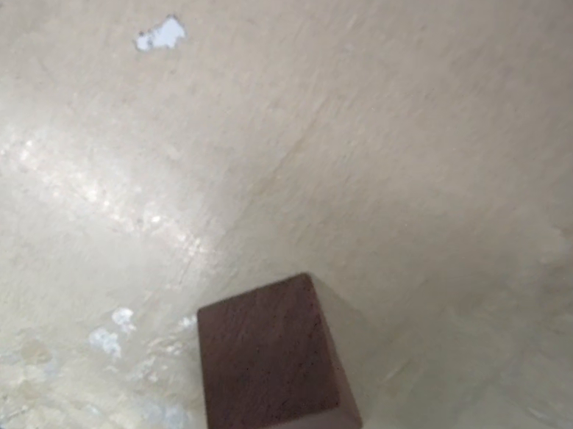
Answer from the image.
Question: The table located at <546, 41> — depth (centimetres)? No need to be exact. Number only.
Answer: 10

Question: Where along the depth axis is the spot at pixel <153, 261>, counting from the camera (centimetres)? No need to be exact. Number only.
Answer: 12

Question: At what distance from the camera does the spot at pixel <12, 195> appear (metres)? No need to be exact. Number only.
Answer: 0.12

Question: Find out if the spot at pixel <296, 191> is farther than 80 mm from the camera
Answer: Yes.

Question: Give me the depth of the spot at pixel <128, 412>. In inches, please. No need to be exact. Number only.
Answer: 5

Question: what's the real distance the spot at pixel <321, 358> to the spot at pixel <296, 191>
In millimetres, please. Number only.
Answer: 35

